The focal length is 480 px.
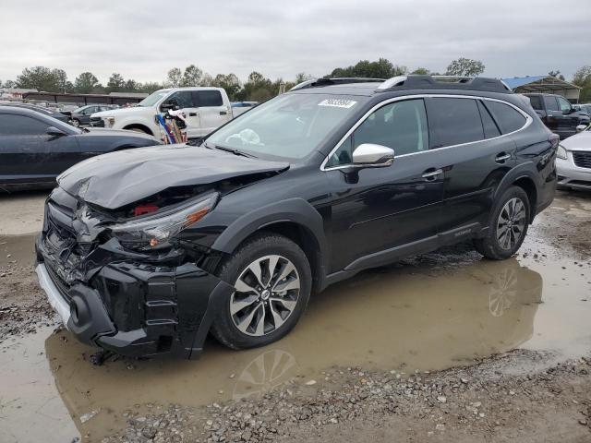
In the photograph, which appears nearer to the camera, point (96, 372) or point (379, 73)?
point (96, 372)

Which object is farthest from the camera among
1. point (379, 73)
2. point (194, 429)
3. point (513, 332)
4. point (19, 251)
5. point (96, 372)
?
point (379, 73)

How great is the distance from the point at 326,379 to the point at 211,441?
84cm

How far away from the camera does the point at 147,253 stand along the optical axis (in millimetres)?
2695

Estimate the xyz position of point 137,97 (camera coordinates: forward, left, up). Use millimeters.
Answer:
(54812, 18187, 14263)

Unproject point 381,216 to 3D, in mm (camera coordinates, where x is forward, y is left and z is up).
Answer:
(3676, -665, 39)

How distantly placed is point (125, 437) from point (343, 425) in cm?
113

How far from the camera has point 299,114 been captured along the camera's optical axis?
4043mm

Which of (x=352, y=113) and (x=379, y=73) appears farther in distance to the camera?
(x=379, y=73)

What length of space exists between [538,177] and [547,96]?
42.3ft

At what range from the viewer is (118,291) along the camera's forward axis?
103 inches

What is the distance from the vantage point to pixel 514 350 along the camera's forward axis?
3396 mm

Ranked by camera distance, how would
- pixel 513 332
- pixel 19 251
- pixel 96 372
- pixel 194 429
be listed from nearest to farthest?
pixel 194 429 → pixel 96 372 → pixel 513 332 → pixel 19 251

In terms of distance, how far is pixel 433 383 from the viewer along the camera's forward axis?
295 centimetres

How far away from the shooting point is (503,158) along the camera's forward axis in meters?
4.64

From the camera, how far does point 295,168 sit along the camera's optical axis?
329cm

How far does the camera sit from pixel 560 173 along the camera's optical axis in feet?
27.8

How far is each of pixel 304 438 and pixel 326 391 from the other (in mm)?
427

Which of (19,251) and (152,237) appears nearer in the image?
(152,237)

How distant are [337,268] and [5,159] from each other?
6300mm

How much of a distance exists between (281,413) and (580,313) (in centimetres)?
283

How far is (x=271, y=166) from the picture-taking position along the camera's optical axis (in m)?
3.24

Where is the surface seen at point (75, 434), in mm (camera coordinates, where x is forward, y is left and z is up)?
(2453, 1132, -1094)
